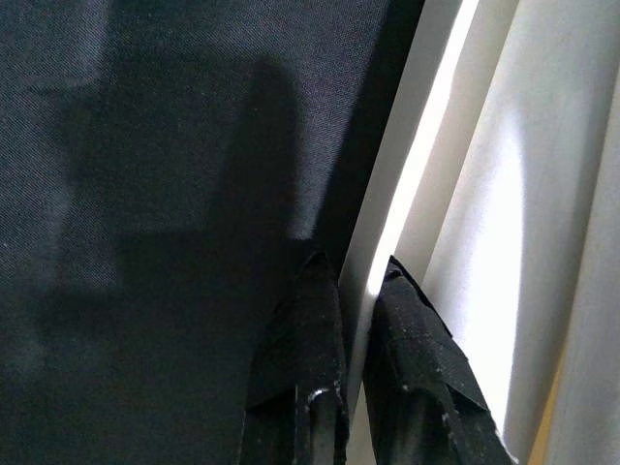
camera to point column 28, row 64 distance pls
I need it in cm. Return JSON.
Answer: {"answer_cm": 10.2}
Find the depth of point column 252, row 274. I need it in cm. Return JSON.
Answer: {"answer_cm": 11.1}
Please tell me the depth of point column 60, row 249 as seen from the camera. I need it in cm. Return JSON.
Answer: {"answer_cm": 10.7}
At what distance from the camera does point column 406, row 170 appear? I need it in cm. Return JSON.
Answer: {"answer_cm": 7.0}
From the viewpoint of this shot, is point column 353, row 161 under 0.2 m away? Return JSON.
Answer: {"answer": true}
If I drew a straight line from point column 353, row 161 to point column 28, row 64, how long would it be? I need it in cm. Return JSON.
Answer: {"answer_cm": 8.9}
